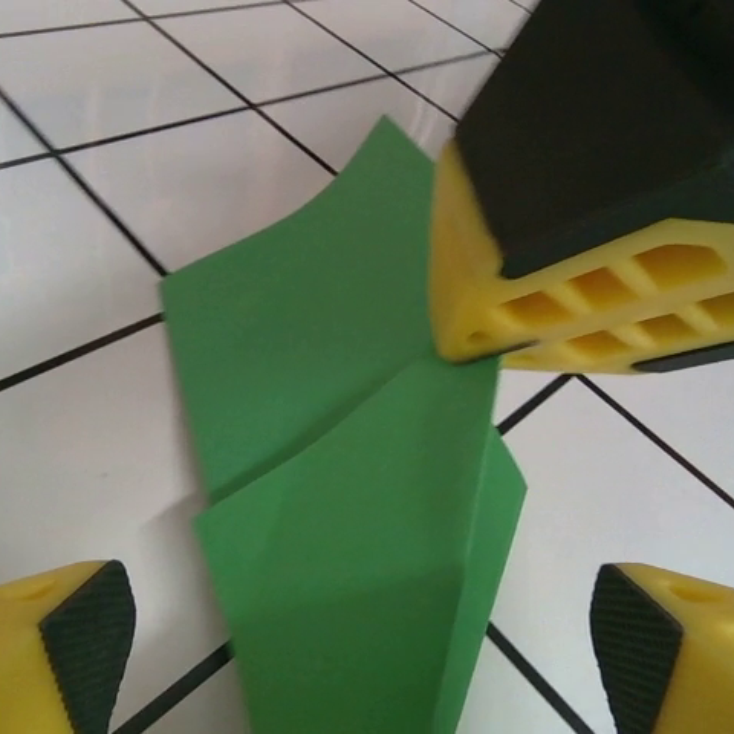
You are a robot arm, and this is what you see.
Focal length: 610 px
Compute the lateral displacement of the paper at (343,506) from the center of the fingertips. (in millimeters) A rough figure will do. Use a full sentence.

The sideways correction needed to align the end effector with the paper at (343,506) is 4 mm to the left.

